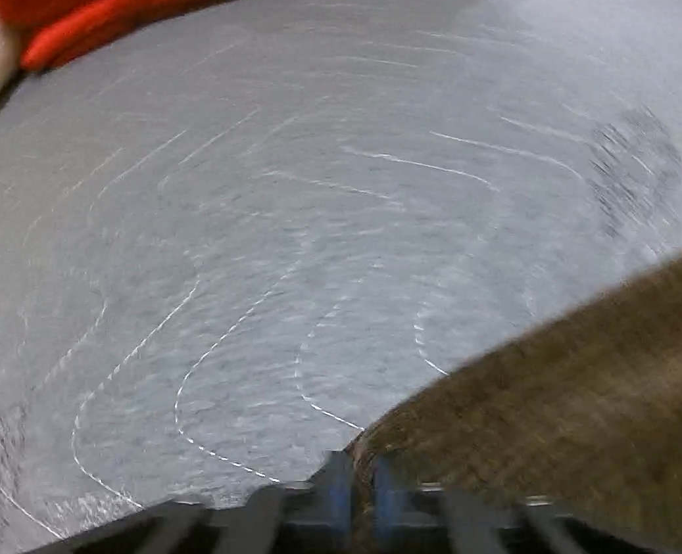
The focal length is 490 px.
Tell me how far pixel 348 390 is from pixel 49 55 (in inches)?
23.40

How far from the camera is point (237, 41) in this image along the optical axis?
0.486 m

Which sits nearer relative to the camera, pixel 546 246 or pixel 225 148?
pixel 546 246

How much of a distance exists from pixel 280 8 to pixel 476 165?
1.197 ft

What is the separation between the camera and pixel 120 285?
0.295m

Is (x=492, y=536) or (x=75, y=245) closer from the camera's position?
(x=492, y=536)

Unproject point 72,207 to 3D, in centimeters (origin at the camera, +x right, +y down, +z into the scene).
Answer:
(-21.3, -6.1, 35.4)

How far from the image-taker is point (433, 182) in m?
0.311

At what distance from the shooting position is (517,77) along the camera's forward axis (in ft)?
1.261

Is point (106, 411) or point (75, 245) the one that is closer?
point (106, 411)

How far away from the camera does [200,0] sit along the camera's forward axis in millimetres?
554

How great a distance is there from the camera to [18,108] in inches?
19.92

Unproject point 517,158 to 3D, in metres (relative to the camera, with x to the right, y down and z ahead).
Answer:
(0.117, -0.083, 0.317)

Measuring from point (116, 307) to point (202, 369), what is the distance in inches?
3.23

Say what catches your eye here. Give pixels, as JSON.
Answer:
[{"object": "pants", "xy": [673, 380]}]

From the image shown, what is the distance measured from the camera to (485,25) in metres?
0.455

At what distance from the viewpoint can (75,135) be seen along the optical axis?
425 mm

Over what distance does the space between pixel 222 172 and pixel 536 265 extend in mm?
220
